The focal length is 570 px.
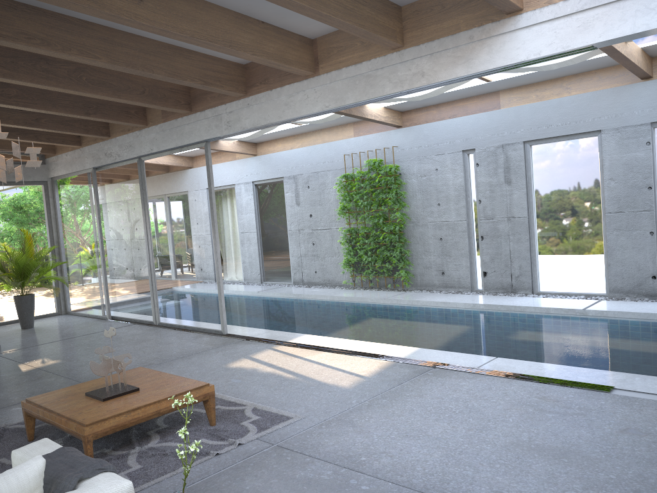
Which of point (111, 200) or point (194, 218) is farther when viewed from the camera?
point (111, 200)

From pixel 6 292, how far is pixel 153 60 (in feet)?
22.6

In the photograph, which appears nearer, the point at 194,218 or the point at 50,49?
the point at 50,49

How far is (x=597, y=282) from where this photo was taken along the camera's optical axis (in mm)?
8648

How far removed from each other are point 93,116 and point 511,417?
675cm

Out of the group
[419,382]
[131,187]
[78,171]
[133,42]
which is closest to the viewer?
[419,382]

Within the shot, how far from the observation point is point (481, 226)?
976 cm

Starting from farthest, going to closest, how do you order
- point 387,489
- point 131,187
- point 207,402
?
1. point 131,187
2. point 207,402
3. point 387,489

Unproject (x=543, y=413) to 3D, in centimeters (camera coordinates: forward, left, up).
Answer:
(423, -160, -124)

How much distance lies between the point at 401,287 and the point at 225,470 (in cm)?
764

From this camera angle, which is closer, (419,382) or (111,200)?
(419,382)

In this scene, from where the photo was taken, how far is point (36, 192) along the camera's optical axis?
11163mm

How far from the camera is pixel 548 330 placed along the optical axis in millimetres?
7040

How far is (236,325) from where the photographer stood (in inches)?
356

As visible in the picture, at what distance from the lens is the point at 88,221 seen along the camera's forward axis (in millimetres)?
10435

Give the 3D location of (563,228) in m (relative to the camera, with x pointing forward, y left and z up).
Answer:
(8.91, -3.68, 0.29)

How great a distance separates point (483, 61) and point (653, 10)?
1.32 meters

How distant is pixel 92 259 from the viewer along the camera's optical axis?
10463 millimetres

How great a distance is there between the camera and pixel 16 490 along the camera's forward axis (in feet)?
7.61

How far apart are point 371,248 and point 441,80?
6.17 meters

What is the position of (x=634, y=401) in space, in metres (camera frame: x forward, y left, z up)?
(4.33, -2.33, -1.18)

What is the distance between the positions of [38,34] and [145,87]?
83.2 inches

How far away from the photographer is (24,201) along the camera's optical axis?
11000 mm
